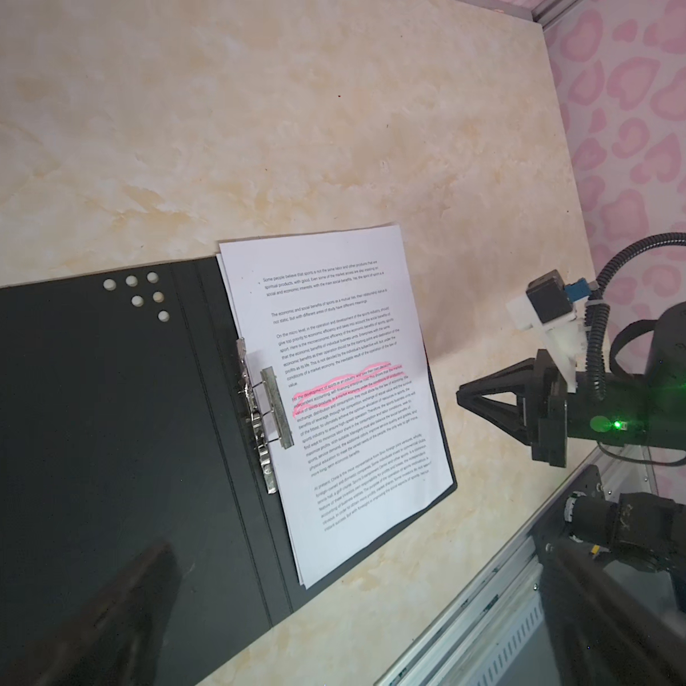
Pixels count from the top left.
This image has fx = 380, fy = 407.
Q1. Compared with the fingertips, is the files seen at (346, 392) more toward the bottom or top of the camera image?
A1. Top.

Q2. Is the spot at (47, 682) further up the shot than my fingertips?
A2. No.

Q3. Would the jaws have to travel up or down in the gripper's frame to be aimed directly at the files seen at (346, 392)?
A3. Down.

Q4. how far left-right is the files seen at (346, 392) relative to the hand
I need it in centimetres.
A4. 1.0 cm to the left.

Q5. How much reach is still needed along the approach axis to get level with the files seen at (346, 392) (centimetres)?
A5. 27.2 cm.

